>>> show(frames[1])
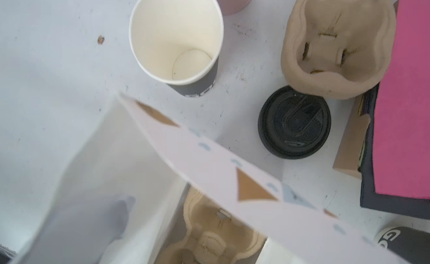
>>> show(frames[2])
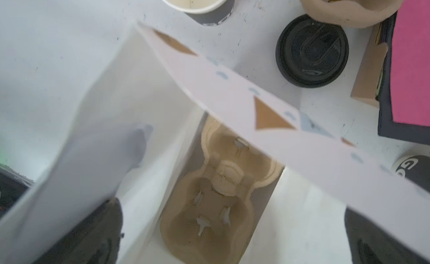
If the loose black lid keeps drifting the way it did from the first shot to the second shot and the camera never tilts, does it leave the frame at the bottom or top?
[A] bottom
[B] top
B
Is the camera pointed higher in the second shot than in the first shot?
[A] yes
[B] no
B
